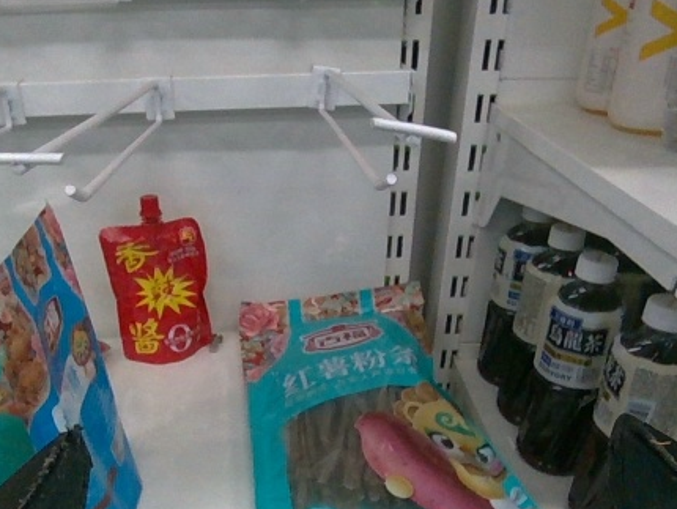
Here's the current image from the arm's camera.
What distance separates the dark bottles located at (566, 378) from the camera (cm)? The dark bottles located at (566, 378) sits about 55.0 cm away.
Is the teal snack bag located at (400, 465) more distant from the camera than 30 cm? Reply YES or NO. YES
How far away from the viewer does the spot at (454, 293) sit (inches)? Around 29.1 in.
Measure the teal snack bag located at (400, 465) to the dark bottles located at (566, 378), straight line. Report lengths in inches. roughly 7.2 in
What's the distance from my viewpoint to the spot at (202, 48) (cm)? Roughly 57.7 cm.
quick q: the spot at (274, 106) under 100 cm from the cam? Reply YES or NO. YES
